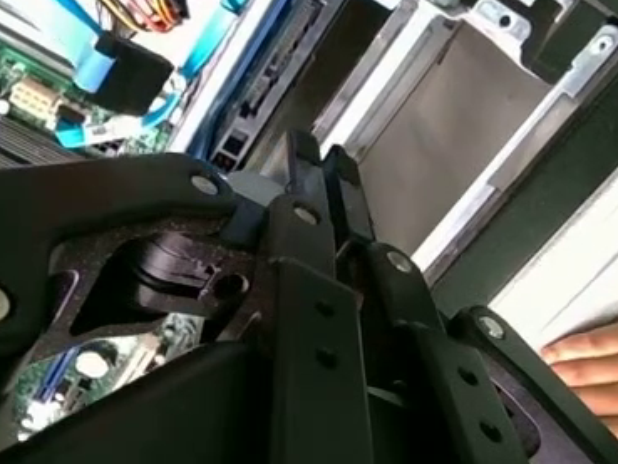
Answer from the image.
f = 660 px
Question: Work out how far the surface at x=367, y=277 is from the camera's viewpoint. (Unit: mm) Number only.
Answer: 126

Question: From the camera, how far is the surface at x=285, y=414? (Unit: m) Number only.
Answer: 0.072

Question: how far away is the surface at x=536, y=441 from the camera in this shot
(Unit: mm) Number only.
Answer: 112

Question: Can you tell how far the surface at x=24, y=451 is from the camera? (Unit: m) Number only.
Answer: 0.062

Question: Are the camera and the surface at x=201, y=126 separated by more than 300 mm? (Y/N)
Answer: N.

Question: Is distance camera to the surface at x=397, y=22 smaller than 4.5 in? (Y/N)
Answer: N.

